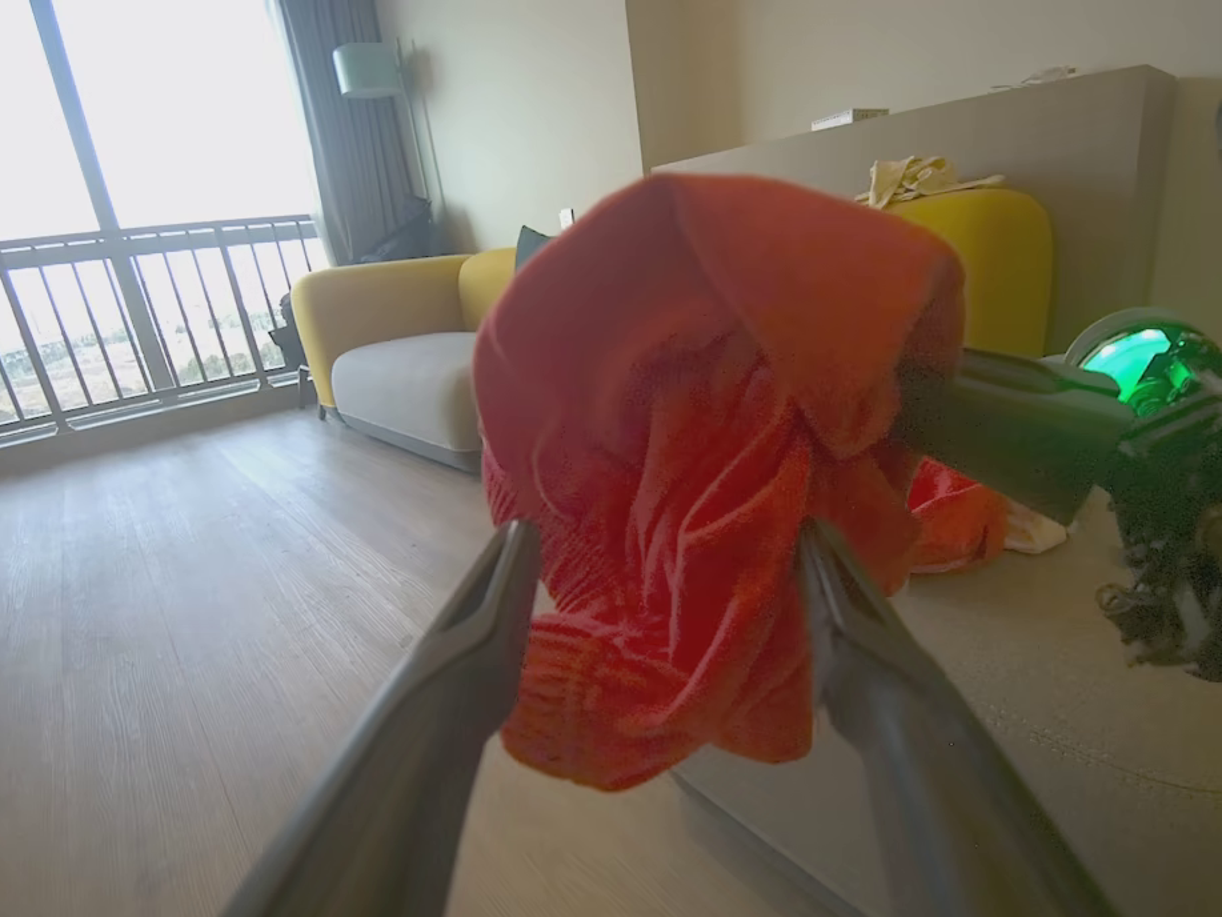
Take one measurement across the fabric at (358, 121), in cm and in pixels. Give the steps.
Physical span ≈ 42.7 cm
Edge pixels: (308, 132), (397, 113)
Span in pixels = √((397 − 308)² + (132 − 113)²) = 91 px
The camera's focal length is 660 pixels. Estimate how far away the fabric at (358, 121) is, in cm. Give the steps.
Distance = focal length × physical span ÷ span in pixels = 660 × 42.7 ÷ 91 = 309.7 cm
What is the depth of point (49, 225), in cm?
265.9
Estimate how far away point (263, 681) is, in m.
1.08
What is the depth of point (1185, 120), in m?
1.34
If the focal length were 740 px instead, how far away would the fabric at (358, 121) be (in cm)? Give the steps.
Distance = focal length × physical span ÷ span in pixels = 740 × 42.7 ÷ 91 = 347.2 cm
